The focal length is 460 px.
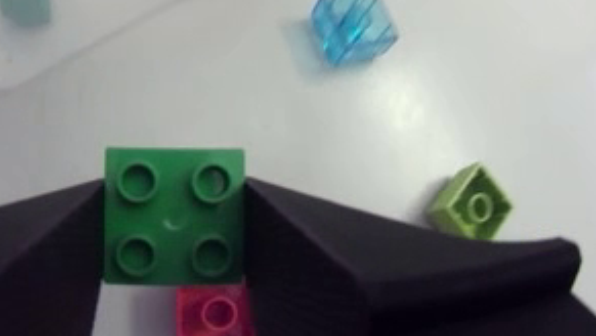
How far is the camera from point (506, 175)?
9.72 inches

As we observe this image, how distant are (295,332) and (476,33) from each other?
0.807ft

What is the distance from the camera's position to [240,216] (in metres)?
0.104

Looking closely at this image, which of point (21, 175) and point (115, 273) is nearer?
point (115, 273)

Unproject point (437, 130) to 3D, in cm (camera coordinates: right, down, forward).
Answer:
(7.4, -1.7, 23.9)

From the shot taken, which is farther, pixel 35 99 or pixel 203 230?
pixel 35 99

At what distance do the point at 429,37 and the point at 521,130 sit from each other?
0.262 ft

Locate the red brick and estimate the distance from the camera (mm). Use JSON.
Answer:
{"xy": [218, 318], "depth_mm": 170}

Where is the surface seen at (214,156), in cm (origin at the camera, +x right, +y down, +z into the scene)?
(-1.9, -0.2, 10.2)

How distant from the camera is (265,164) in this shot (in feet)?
0.683

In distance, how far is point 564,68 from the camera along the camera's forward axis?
28.4 cm

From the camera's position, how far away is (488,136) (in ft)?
0.815

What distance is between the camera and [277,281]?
0.079m

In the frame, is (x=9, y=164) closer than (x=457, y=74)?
Yes

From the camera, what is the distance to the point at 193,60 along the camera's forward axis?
0.209m

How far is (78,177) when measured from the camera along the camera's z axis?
18.2 cm

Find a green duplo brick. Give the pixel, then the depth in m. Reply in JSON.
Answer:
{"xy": [177, 214], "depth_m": 0.100}

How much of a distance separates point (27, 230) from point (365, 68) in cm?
20.1

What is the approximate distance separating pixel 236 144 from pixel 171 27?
0.066m
